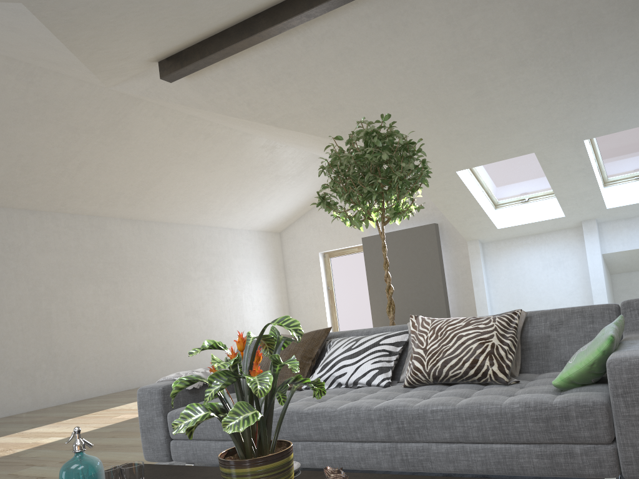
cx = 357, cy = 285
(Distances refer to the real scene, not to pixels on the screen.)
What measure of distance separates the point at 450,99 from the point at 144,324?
20.1ft

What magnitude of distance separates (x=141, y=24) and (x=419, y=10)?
243 centimetres

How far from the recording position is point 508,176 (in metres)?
8.24

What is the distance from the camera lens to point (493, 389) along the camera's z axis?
87.8 inches

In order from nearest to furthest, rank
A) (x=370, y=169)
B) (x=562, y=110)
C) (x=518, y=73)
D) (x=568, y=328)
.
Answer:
(x=568, y=328) < (x=370, y=169) < (x=518, y=73) < (x=562, y=110)

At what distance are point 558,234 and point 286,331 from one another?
6266 millimetres

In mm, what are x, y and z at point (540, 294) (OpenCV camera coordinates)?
(2984, 152, 9067)

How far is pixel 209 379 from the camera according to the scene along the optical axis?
134cm

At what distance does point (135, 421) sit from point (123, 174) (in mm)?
4165

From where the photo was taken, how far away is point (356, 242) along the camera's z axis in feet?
38.5

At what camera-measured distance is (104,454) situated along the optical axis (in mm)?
3953

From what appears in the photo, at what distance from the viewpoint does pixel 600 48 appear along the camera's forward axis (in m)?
5.37

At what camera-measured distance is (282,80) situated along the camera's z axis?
6064 mm

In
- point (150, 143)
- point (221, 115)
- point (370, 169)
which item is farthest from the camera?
point (150, 143)

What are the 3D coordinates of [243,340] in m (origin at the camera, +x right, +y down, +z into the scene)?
(-0.31, 0.15, 1.51)

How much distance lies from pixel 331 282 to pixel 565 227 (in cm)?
530

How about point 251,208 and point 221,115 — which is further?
point 251,208

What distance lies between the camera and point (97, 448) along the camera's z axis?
4220 mm

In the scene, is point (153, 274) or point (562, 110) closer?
point (562, 110)

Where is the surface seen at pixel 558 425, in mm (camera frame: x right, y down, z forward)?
(682, 476, 1879)

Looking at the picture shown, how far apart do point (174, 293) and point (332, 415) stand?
26.7 feet

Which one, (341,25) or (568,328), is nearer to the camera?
(568,328)

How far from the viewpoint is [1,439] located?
5294 mm
